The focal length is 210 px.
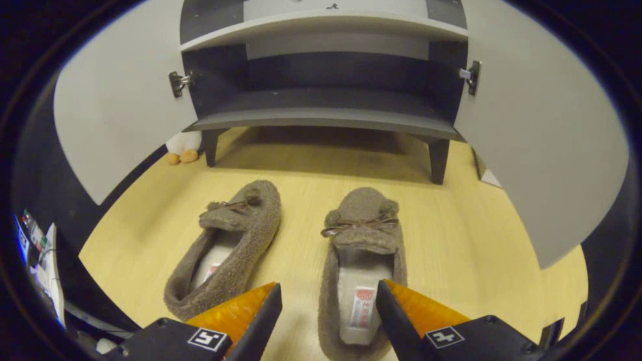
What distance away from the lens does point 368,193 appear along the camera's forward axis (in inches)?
9.94

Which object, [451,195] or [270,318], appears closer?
[270,318]

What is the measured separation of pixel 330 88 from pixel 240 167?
0.294m

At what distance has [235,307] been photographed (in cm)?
9.4

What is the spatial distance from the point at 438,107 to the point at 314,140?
28.8 cm

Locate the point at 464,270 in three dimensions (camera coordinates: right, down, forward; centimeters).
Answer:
(18.8, 12.6, 19.8)

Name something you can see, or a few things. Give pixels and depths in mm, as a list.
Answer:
- shoe cabinet (323,119): 283 mm

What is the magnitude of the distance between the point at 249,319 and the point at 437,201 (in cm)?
32.2

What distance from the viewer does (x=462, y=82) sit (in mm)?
215

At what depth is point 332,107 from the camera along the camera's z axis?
0.327 metres

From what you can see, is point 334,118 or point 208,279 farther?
point 334,118

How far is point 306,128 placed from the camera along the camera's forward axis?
0.535 meters

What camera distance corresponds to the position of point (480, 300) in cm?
15.7

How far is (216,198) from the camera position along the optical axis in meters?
0.333

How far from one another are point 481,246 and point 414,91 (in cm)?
43.0

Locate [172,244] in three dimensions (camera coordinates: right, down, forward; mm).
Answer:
(-233, 104, 248)

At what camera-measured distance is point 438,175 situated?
1.076ft

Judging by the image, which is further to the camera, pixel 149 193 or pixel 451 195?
pixel 149 193
